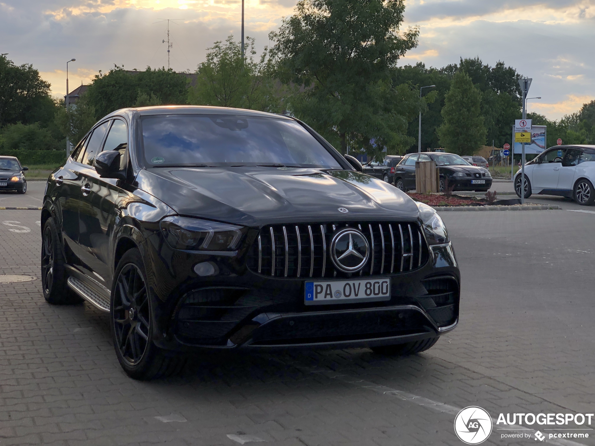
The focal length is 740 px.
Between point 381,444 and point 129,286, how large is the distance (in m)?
1.86

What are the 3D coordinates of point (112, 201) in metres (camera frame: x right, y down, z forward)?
(-1.23, -0.14, 4.96)

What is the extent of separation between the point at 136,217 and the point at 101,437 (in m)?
1.38

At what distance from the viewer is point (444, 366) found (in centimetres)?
483

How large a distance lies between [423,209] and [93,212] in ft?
7.78

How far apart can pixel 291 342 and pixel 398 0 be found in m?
24.0

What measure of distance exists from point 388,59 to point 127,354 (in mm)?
22969

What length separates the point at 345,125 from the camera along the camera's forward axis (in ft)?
87.4

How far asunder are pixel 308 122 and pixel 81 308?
67.4 ft

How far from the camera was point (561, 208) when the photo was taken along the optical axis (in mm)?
19562

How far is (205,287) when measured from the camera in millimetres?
3912

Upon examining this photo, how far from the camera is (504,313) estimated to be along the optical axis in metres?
6.65

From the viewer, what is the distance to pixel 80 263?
5.86m

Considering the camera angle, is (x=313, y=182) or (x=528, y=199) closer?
(x=313, y=182)

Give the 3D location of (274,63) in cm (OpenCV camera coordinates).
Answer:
(-87, -606, 2819)

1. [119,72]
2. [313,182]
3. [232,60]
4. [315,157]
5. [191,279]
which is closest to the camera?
[191,279]

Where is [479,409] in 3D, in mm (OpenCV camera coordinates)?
(968, 991, 3955)

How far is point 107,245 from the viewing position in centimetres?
492

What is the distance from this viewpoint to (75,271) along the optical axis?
6066 millimetres

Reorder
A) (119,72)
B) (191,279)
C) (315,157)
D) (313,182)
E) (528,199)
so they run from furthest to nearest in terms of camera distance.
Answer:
(119,72), (528,199), (315,157), (313,182), (191,279)

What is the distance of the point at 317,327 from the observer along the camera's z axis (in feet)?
13.2

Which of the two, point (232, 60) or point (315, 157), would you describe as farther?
point (232, 60)
